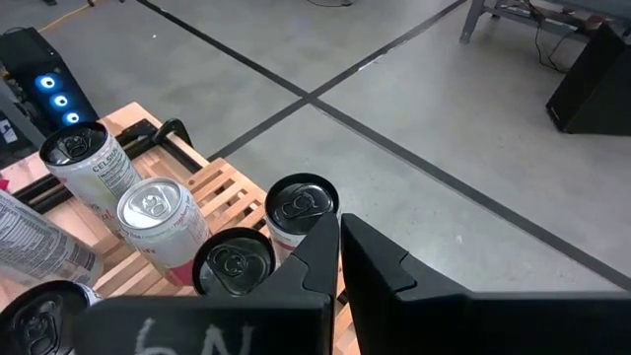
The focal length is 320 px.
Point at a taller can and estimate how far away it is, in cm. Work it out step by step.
Pixel: (82, 153)
Opposite edges: (76, 196), (122, 149)
Size in the image = sqrt((122 - 76)**2 + (196 - 149)**2) = 66 px
True size ~ 5.7 cm
Depth = focal length * true size / size in the image = 320 * 5.7 / 66 = 27.6 cm
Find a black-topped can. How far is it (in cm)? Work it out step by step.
Pixel: (303, 196)
Opposite edges: (270, 229), (328, 181)
Size in the image = sqrt((328 - 270)**2 + (229 - 181)**2) = 75 px
True size ~ 5.6 cm
Depth = focal length * true size / size in the image = 320 * 5.6 / 75 = 23.9 cm
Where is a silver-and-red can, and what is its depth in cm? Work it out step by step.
Pixel: (159, 213)
Opposite edges: (144, 254), (194, 201)
Size in the image = sqrt((194 - 144)**2 + (254 - 201)**2) = 73 px
True size ~ 6.1 cm
Depth = focal length * true size / size in the image = 320 * 6.1 / 73 = 26.7 cm
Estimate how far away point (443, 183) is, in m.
1.691
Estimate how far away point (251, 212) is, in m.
0.411
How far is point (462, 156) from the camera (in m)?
1.816
